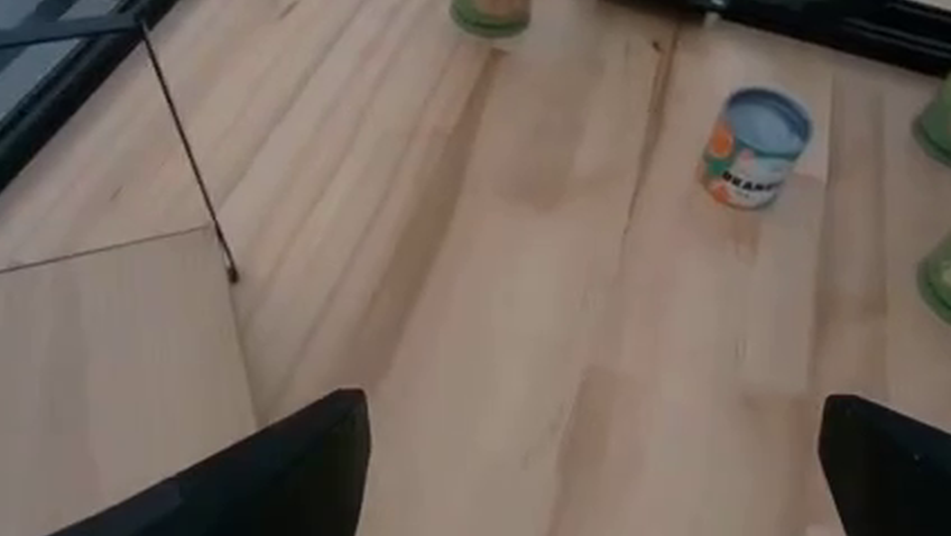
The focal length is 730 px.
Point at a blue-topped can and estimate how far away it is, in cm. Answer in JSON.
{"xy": [759, 135], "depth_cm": 48.8}
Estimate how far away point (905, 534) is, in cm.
8.7
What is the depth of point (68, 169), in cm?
47.5
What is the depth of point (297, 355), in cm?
42.0
